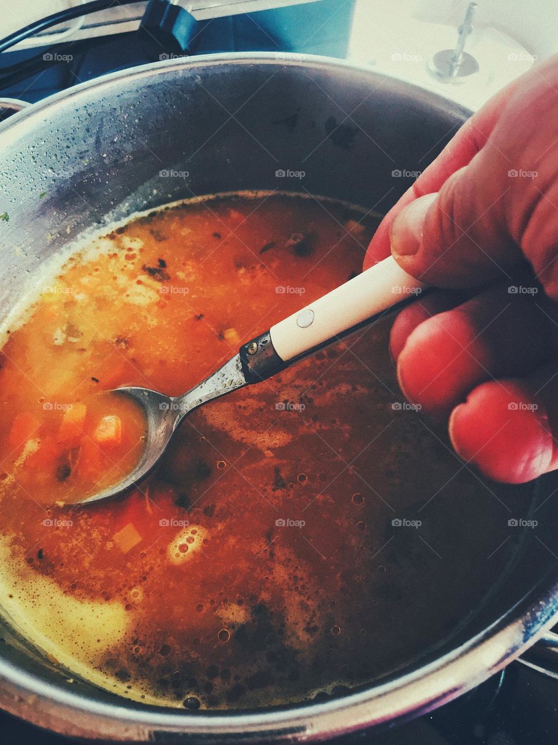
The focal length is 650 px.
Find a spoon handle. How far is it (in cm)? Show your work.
Location: (328, 317)
Endpoints: (243, 366), (408, 274)
Span in the image = √((408 − 243)² + (366 − 274)²) = 189 px
Real span ≈ 6.3 cm
Distance from the camera = focal length × real span / span in the image = 650 × 6.3 / 189 = 21.7 cm
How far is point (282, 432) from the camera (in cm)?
25.5
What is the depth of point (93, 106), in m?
0.28
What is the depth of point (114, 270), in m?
0.30
